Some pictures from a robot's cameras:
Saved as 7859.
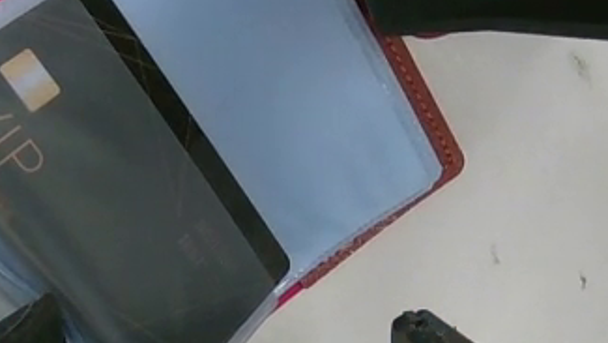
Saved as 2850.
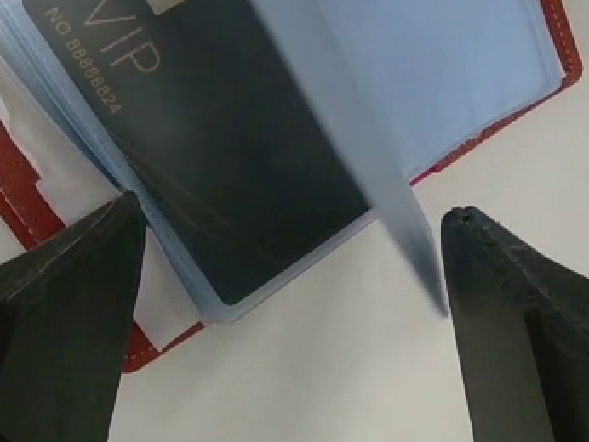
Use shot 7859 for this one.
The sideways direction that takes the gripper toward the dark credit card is left.
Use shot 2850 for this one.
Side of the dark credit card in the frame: left.
